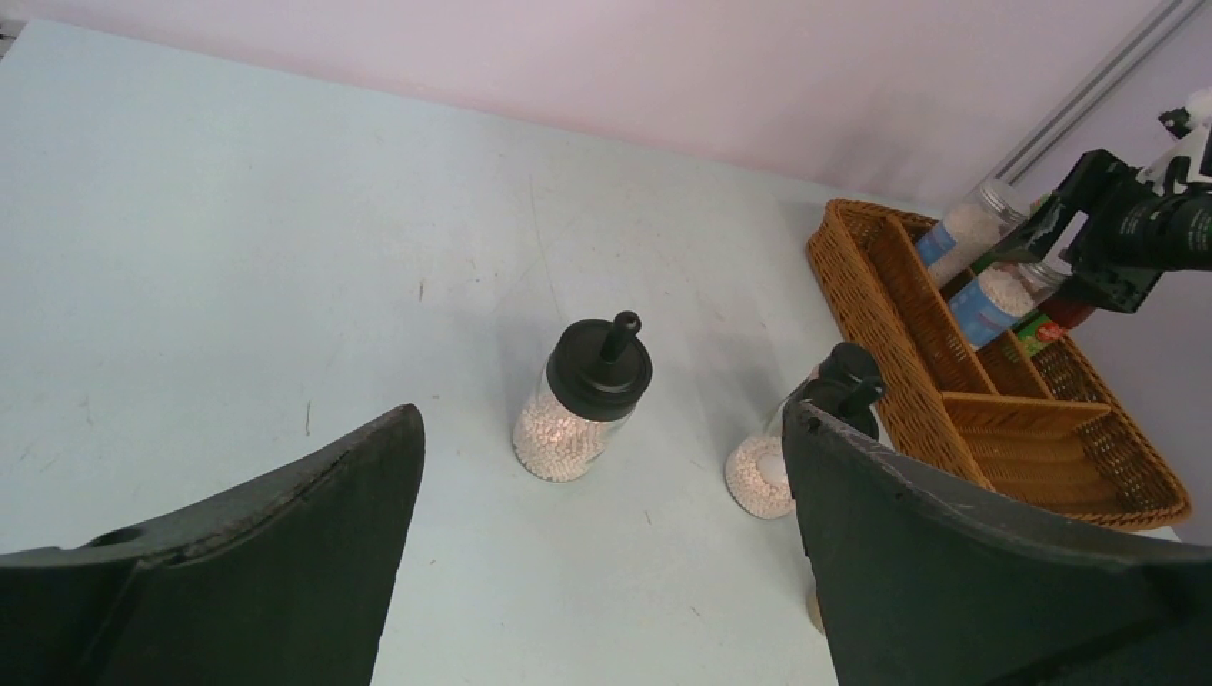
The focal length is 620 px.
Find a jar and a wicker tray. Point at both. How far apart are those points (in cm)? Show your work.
Jar: pixel (595, 378), depth ≈ 35.7 cm
Wicker tray: pixel (1012, 422), depth ≈ 62.7 cm
Gap across the image ≈ 42.8 cm
Depth gap = 62.7 − 35.7 = 27.0 cm
Distance = √(gap across the image² + depth gap²) = √(42.8² + 27.0²) = 50.6 cm
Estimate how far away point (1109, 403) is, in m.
0.655
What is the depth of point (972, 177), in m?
0.915
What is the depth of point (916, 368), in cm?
56.1
